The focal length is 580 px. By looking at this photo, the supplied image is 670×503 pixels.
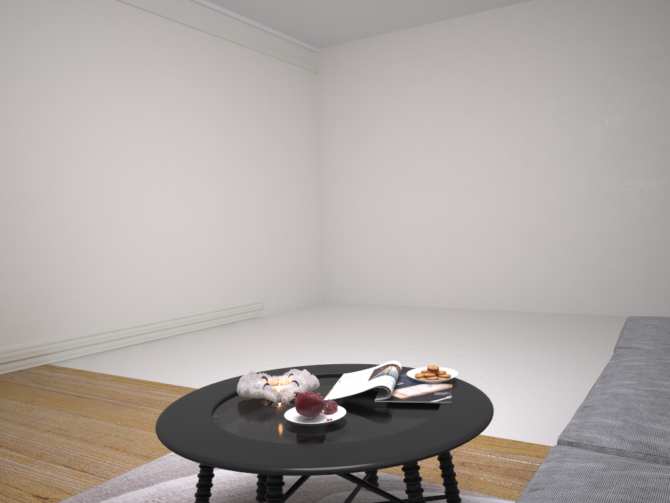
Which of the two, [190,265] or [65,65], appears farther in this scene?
[190,265]

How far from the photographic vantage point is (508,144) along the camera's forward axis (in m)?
6.15

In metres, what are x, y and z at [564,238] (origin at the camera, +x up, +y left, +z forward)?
(0.14, -2.11, 5.90)

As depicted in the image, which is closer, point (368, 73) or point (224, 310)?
point (224, 310)

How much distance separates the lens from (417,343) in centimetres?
468

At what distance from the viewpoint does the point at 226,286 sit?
5942 mm

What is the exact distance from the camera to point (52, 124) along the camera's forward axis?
4.38 meters

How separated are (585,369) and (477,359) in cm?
71

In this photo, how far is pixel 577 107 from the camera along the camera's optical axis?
227 inches

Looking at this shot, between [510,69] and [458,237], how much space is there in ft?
6.12

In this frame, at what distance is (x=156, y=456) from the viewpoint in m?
2.47

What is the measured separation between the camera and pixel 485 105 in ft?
20.5

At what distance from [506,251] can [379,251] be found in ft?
5.09

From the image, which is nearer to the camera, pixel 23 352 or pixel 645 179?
pixel 23 352

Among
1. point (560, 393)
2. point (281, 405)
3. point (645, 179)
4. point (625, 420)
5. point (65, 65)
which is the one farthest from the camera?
point (645, 179)

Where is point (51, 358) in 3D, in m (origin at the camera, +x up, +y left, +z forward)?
(-0.80, 2.30, 4.34)

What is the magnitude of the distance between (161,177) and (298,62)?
2.59 metres

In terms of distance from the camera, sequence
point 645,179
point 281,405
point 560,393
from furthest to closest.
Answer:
point 645,179 > point 560,393 > point 281,405

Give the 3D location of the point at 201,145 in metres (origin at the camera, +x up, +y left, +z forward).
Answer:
(1.04, 1.53, 5.66)

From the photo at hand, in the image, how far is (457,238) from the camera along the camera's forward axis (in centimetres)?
650

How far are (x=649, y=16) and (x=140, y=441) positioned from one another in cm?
554

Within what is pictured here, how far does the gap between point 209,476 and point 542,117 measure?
5.31 metres

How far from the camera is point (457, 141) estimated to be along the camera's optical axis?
6.44 meters
